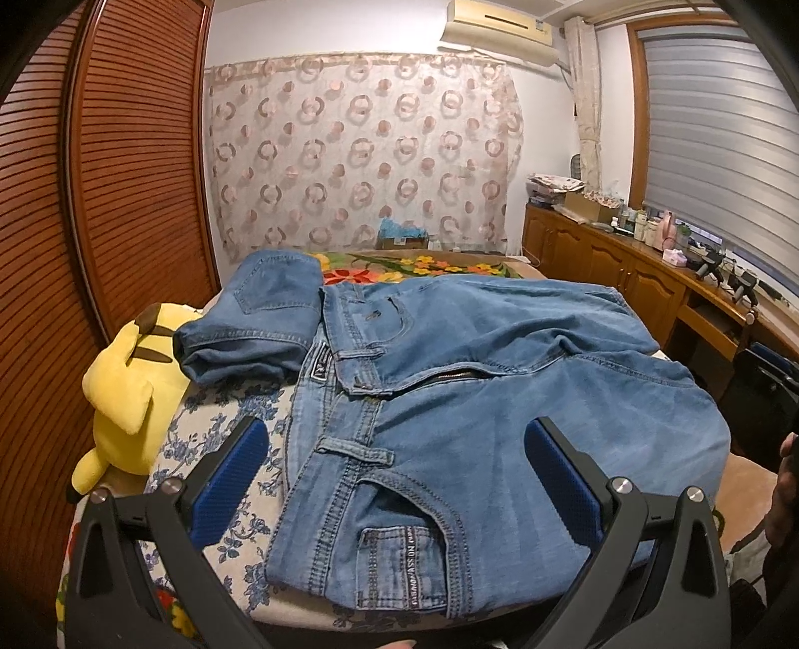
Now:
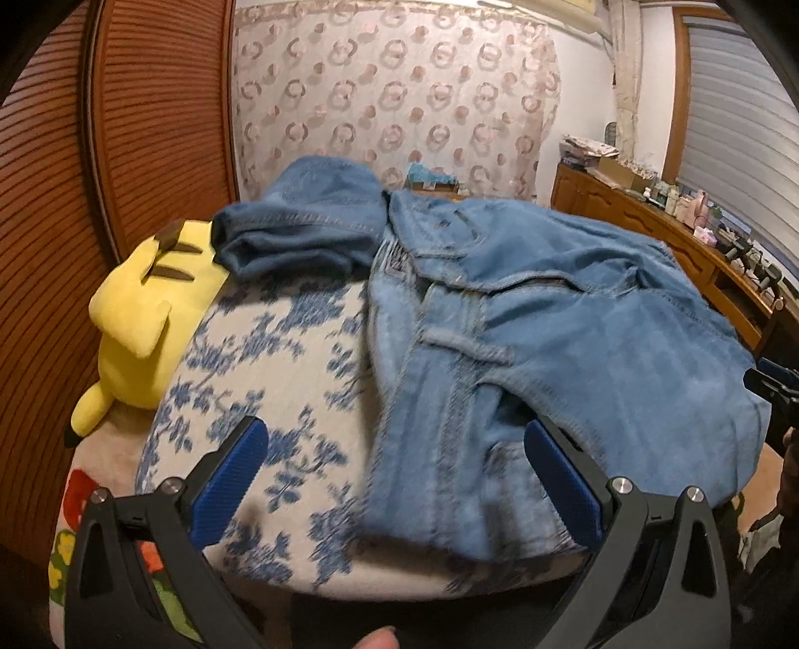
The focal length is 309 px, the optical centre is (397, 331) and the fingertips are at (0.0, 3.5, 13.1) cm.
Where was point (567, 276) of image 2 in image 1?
[475, 365]
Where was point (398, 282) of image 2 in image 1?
[319, 387]
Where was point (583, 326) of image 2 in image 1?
[475, 420]
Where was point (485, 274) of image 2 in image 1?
[398, 371]
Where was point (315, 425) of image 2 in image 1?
[250, 506]
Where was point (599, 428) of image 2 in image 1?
[466, 516]
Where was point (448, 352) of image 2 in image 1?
[339, 456]
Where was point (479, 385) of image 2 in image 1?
[360, 482]
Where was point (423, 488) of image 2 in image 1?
[305, 555]
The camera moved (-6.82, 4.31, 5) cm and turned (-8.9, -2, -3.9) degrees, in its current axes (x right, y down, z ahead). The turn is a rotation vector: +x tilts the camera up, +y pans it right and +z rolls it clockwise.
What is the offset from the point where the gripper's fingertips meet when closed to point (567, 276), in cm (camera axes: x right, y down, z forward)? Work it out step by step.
Match in image 1: (475, 365)
Lens distortion: too large to triangulate
Estimated depth ≈ 24.9 cm
Right of the camera ≈ 15.6 cm
Down from the camera ≈ -5.0 cm
From the fingertips = (right, down, depth) - fingertips = (15.6, -5.0, 24.9) - (0.0, 3.5, 13.1) = (15.6, -8.5, 11.8) cm
Between the fingers? no
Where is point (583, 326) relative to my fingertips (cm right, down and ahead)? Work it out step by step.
Match in image 1: (475, 420)
Lens distortion: too large to triangulate
Estimated depth ≈ 19.7 cm
Right of the camera ≈ 13.7 cm
Down from the camera ≈ -0.4 cm
From the fingertips = (right, down, depth) - fingertips = (13.7, -0.4, 19.7) - (0.0, 3.5, 13.1) = (13.7, -3.9, 6.6) cm
Between the fingers? no
